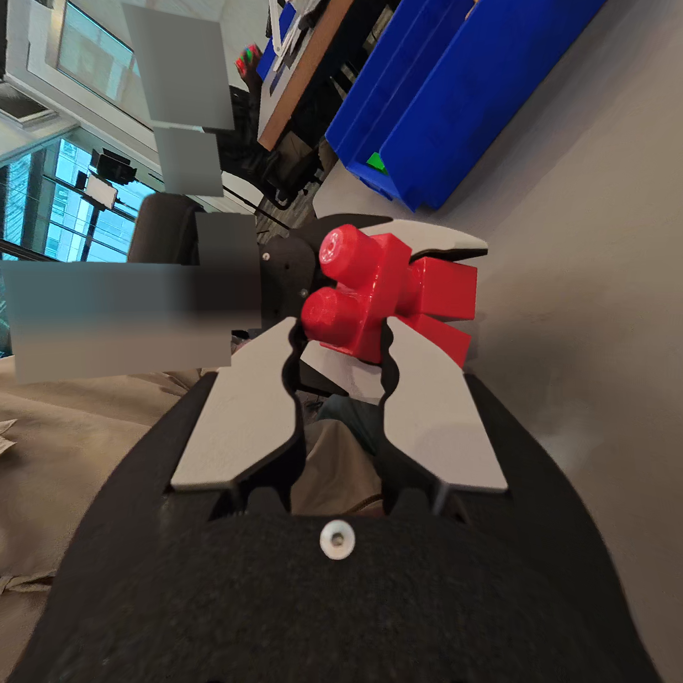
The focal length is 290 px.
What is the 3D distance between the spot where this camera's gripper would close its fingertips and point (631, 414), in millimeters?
163

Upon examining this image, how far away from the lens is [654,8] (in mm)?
218

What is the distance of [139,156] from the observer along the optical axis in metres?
3.942

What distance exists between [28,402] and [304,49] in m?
0.700

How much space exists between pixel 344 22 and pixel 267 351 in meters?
0.728

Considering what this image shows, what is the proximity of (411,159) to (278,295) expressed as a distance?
0.201 meters

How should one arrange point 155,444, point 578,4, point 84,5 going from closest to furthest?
point 155,444 → point 578,4 → point 84,5

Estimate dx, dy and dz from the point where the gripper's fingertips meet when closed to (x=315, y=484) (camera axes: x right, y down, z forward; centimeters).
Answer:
(-3.3, 19.6, 22.9)

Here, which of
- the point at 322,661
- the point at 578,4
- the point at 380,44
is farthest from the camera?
the point at 380,44

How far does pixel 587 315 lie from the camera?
18.4 cm

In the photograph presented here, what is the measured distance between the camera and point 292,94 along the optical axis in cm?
56.8

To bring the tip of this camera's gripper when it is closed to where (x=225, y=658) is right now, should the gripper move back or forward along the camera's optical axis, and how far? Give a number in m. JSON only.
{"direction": "back", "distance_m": 0.106}

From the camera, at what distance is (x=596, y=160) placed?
21.3 cm

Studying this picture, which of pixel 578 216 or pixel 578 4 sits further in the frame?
pixel 578 4

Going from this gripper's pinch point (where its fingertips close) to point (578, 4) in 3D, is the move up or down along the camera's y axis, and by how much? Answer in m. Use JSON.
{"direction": "up", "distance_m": 0.277}

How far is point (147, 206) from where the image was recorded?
12.2cm

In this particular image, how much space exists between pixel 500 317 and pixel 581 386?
7.4 centimetres

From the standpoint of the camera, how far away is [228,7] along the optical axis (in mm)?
3290

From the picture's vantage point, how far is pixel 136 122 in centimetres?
390.6

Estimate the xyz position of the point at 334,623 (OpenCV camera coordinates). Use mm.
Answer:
(-1, 40, 41)

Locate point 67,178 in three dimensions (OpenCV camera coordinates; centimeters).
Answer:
(-370.0, -220.4, 387.3)

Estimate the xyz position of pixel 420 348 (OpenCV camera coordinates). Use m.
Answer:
(0.029, 0.003, 0.105)

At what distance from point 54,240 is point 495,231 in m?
5.969

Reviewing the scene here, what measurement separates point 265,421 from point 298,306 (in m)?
0.119

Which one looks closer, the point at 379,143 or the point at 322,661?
the point at 322,661

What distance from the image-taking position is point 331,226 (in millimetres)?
187

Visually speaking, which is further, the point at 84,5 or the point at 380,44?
the point at 84,5
